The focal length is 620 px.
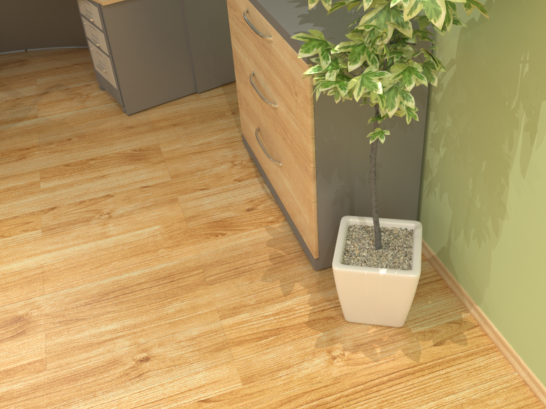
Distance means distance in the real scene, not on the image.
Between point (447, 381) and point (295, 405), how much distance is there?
1.73 ft

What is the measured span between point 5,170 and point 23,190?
0.26 metres

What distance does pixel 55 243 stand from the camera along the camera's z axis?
2.86 metres

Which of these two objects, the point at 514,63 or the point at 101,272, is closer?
the point at 514,63

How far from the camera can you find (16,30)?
4654 millimetres

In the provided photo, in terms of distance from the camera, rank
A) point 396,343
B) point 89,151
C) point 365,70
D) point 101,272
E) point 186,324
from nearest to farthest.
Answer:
point 365,70, point 396,343, point 186,324, point 101,272, point 89,151

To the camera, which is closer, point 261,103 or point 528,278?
point 528,278

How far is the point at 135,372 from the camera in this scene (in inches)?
88.2

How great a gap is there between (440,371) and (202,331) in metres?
0.89

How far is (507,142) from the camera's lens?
1.89m

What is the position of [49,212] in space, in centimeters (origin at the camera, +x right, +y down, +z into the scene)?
(-109, 4, 306)

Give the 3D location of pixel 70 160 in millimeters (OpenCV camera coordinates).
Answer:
(-1115, -243, 3436)

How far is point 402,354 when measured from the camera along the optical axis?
2.22m

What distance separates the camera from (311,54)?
172 cm

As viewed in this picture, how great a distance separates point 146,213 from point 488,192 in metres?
1.63

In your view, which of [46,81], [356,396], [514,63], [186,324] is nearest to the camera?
[514,63]

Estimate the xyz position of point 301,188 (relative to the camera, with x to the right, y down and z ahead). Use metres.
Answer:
(0.11, -0.06, 2.47)

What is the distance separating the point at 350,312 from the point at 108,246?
1178 millimetres

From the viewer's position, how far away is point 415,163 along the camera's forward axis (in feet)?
7.94

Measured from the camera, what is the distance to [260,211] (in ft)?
9.67

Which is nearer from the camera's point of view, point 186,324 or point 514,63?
point 514,63

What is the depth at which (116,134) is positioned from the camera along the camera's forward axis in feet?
11.9

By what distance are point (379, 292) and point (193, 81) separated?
2.24 metres
